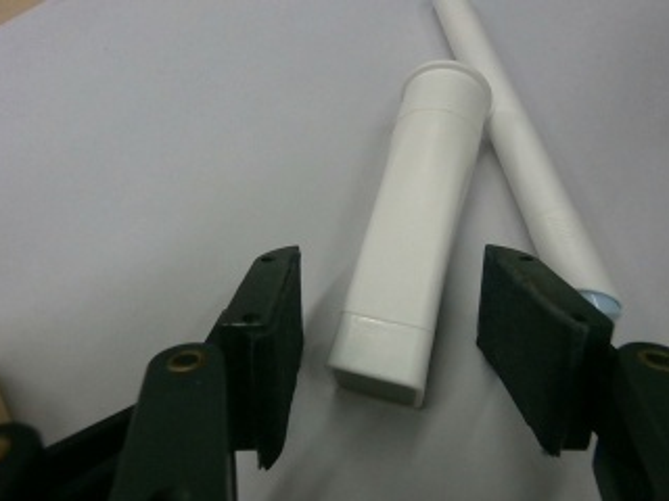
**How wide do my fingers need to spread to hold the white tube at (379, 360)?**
About 2 centimeters

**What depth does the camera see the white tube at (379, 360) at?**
About 9 centimeters

